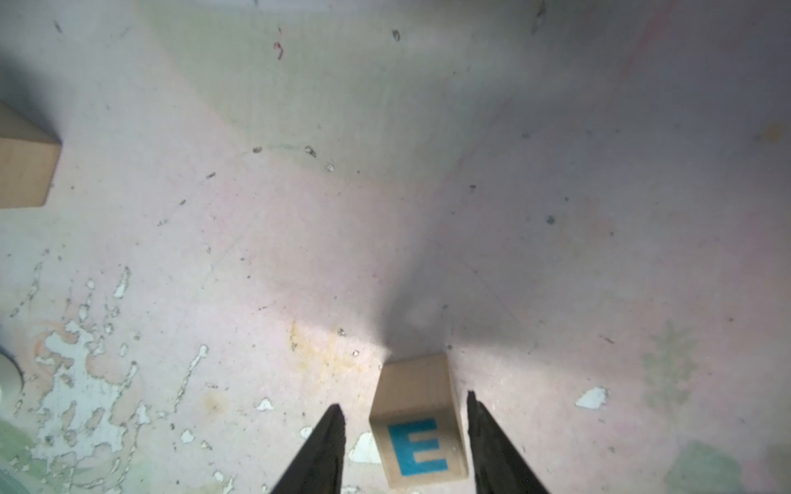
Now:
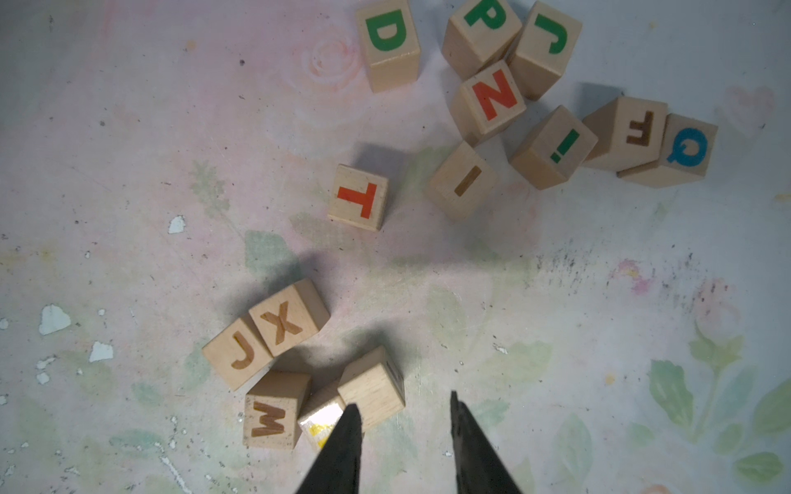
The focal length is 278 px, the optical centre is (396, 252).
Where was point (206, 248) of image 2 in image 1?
[620, 448]
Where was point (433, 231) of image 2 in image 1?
out of view
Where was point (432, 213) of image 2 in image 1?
out of view
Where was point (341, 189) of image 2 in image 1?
out of view
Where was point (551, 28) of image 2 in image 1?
out of view
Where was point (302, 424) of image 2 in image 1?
out of view
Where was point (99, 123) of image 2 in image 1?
[546, 217]
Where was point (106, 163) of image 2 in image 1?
[529, 282]
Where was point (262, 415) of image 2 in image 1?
out of view
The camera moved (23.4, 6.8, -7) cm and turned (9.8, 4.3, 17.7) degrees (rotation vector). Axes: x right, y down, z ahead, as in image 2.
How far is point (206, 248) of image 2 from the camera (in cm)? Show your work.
Match in image 1: (620, 448)
Lens distortion: small, but non-square pixels can throw off triangulation
Estimated depth ≈ 18.3 cm
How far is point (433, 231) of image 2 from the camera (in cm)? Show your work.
Match in image 1: out of view, so can't triangulate
Estimated depth ≈ 18.7 cm
